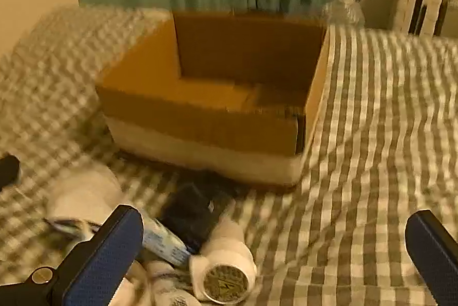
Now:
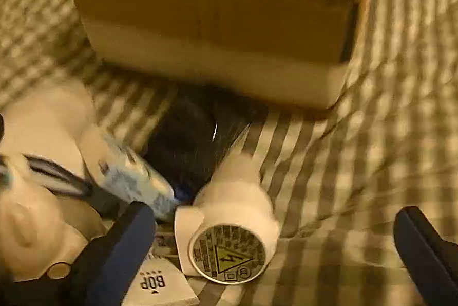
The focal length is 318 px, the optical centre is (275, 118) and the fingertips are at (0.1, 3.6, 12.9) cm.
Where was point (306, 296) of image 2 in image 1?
[274, 305]
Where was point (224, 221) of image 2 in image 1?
[221, 263]
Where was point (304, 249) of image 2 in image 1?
[273, 279]
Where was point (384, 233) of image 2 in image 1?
[326, 265]
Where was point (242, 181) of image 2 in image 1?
[232, 238]
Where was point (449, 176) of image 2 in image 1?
[377, 226]
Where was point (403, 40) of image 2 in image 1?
[353, 125]
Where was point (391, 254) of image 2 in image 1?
[329, 277]
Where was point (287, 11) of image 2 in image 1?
[257, 124]
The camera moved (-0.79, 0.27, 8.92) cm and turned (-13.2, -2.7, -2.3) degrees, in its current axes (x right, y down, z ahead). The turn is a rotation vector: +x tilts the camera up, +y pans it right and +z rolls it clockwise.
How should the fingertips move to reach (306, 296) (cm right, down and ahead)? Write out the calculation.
Match in image 1: (274, 305)
Lens distortion: too large to triangulate
Estimated depth ~ 11.5 cm
Right of the camera ~ 1.3 cm
Down from the camera ~ 7.3 cm
From the fingertips = (right, down, depth) - fingertips = (1.3, 7.3, 11.5) - (0.1, 3.6, 12.9) = (1.2, 3.7, -1.4) cm
Would the fingertips close on that exact spot? no
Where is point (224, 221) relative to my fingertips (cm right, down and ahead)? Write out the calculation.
Match in image 1: (221, 263)
Lens distortion: too large to triangulate
Estimated depth ~ 14.3 cm
Right of the camera ~ -2.4 cm
Down from the camera ~ 4.9 cm
From the fingertips = (right, down, depth) - fingertips = (-2.4, 4.9, 14.3) - (0.1, 3.6, 12.9) = (-2.5, 1.3, 1.4) cm
Would the fingertips close on that exact spot? maybe
